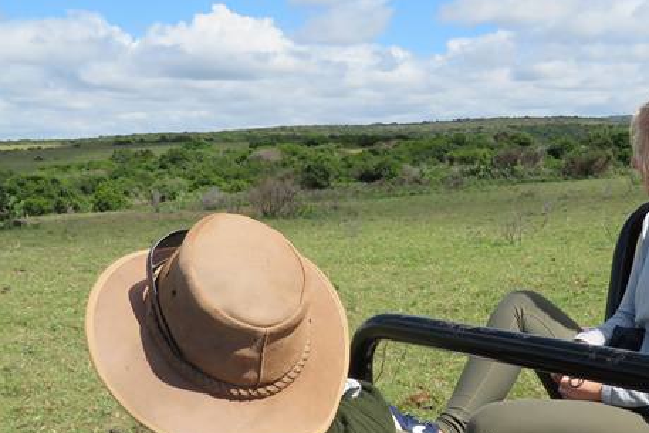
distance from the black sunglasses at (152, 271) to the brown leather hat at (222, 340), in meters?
0.15 m
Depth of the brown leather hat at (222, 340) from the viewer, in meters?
1.43 m
